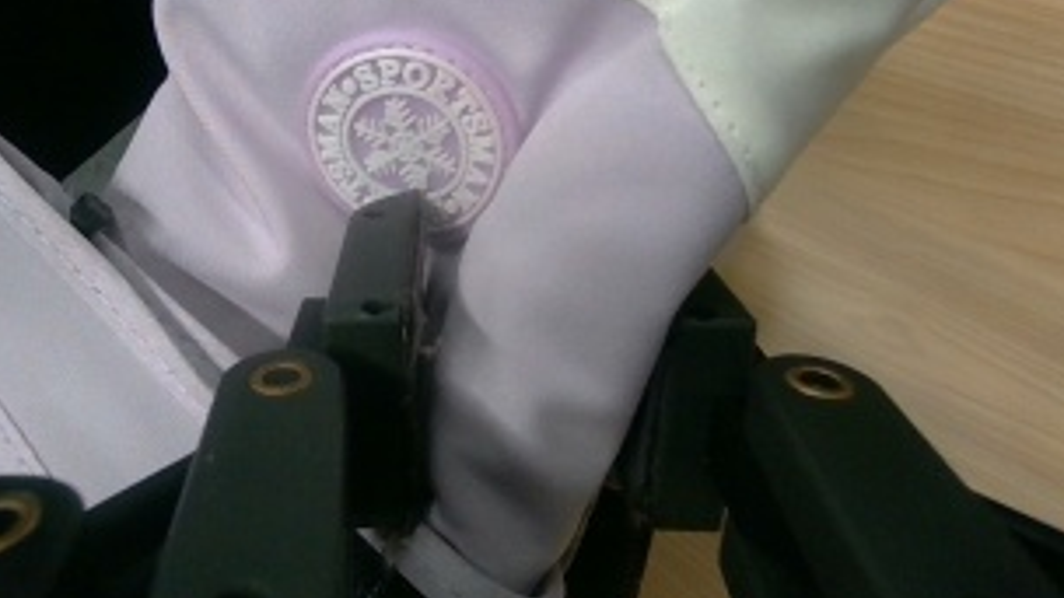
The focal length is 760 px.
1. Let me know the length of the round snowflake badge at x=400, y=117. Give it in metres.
0.024 metres
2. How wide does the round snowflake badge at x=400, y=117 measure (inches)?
0.6 inches
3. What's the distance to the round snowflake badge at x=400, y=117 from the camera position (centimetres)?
8.8 centimetres
